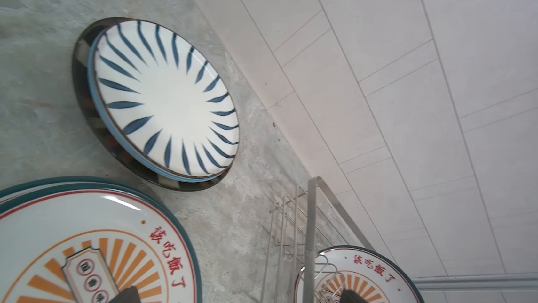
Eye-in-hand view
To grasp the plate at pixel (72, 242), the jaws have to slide left.
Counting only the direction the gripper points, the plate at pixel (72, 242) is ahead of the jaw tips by 7.1 centimetres.
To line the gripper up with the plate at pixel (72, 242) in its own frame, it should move 13.9 centimetres to the left and 3.9 centimetres down.
